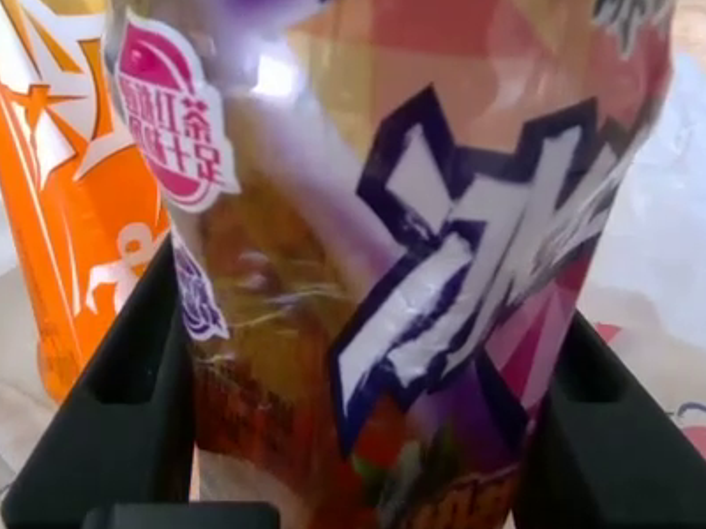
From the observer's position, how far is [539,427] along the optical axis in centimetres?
8.5

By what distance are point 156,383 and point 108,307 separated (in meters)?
0.066

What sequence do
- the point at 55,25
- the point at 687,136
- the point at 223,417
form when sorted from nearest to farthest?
the point at 223,417 → the point at 55,25 → the point at 687,136

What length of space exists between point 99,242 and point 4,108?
3.5cm

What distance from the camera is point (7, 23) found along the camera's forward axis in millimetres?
103

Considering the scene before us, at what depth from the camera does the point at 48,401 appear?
0.181 metres

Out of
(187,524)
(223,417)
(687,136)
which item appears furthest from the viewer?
(687,136)

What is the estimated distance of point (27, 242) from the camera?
139 millimetres

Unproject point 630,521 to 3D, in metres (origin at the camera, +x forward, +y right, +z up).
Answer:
(0.068, 0.031, -0.029)

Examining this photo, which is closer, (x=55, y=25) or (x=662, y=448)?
(x=662, y=448)

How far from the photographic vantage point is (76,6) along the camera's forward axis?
103mm

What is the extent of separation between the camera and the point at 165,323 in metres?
0.096

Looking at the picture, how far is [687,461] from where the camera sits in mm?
76

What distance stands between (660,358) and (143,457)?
0.462 feet

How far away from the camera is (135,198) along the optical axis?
0.423ft

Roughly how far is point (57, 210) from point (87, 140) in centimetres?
2.2

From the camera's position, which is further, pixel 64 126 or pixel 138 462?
pixel 64 126

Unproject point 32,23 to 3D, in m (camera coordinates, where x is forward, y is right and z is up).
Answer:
(0.103, -0.060, 0.045)

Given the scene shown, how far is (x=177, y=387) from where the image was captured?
0.083 m

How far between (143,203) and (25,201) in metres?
0.030

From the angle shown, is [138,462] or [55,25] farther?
[55,25]

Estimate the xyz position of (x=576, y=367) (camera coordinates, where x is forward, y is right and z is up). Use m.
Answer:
(0.094, 0.034, -0.016)
